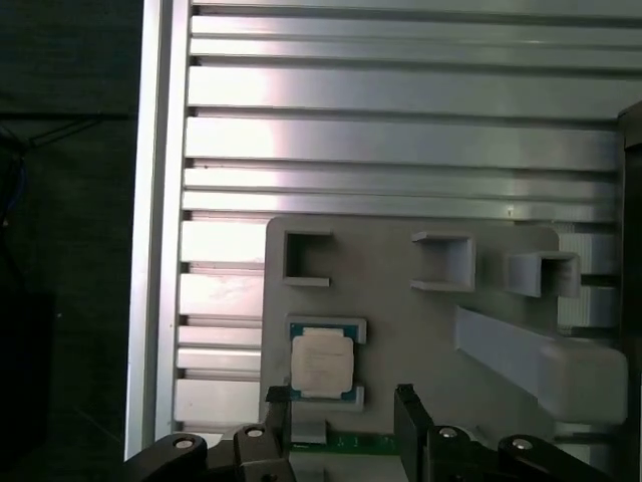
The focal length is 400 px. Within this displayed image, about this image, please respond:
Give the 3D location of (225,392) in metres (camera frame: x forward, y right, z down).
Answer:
(0.298, -0.071, 0.110)

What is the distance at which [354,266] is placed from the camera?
0.963 ft

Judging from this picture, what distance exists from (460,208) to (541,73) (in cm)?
12.2

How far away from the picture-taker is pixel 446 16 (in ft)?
1.00

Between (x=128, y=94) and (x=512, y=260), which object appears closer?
(x=512, y=260)

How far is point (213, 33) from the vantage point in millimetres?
308

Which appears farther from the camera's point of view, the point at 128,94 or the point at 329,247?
the point at 128,94

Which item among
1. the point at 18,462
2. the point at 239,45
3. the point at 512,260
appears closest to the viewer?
the point at 512,260

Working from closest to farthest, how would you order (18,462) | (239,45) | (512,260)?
(512,260), (239,45), (18,462)

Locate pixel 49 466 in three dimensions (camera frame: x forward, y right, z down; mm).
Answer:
(1126, -770, 632)

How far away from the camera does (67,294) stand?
45.23 inches

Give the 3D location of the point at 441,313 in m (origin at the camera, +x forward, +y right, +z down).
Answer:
(0.292, 0.090, 0.050)

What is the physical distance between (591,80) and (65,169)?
1294 mm

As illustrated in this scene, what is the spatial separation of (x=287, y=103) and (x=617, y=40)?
0.26m

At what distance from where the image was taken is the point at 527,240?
295mm

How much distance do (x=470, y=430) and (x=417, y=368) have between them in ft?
0.19

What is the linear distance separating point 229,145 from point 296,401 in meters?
0.20

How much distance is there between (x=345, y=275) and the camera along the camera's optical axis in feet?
0.96

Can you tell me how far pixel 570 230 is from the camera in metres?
0.30

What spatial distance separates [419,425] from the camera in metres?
0.12

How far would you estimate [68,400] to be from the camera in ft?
3.72

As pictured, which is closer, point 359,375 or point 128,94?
point 359,375

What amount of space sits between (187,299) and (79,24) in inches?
50.82
